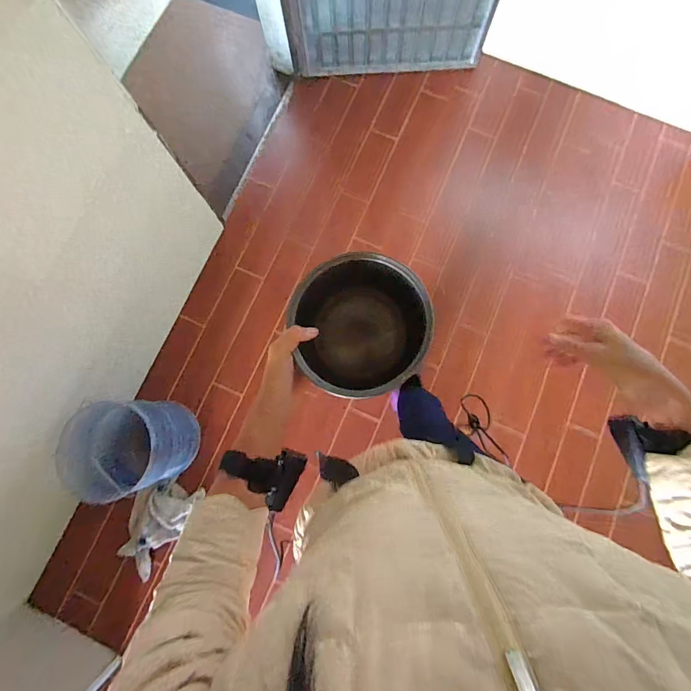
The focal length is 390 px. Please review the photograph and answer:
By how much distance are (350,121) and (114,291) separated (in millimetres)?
1192

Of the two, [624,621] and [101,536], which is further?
[101,536]

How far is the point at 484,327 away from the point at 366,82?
1.200m

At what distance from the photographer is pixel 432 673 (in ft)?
0.554

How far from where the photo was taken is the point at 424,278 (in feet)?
5.052

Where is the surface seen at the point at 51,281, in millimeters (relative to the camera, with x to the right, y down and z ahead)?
(-724, -163, 976)

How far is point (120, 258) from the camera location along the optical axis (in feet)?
3.826

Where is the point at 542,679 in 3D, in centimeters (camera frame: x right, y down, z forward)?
(8.0, 13.3, 16.2)

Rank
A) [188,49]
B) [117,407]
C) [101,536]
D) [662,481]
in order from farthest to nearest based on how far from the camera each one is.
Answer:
[188,49]
[101,536]
[117,407]
[662,481]

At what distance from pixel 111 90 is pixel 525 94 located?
166.5 centimetres

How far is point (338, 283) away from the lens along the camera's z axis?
2.005 ft

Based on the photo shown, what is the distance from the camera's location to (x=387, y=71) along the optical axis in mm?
1677

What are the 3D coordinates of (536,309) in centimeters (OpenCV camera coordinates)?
(78.4, -15.5, 156.6)

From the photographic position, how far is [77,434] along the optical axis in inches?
48.57

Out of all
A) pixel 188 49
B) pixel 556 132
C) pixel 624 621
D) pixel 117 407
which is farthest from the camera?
pixel 188 49

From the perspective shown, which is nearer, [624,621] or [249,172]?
[624,621]

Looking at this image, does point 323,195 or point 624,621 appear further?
point 323,195

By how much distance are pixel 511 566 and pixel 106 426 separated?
1.440m

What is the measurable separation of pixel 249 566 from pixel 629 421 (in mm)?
452

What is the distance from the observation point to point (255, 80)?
6.512 ft

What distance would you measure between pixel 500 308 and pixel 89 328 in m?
1.439

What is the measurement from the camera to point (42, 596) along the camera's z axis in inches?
56.07

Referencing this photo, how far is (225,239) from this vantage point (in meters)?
1.579
